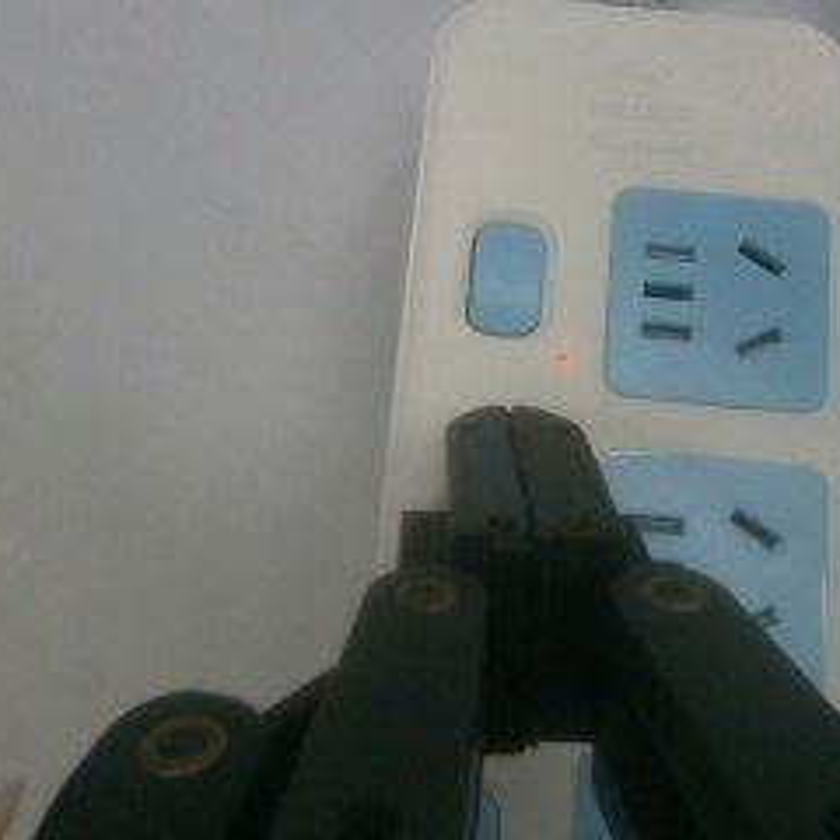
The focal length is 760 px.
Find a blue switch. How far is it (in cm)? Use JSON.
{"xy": [505, 295], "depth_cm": 11.8}
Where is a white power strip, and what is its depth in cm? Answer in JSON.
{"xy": [628, 295], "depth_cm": 11.7}
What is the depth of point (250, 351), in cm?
14.7
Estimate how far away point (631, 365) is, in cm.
11.5
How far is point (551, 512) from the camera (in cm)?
7.8
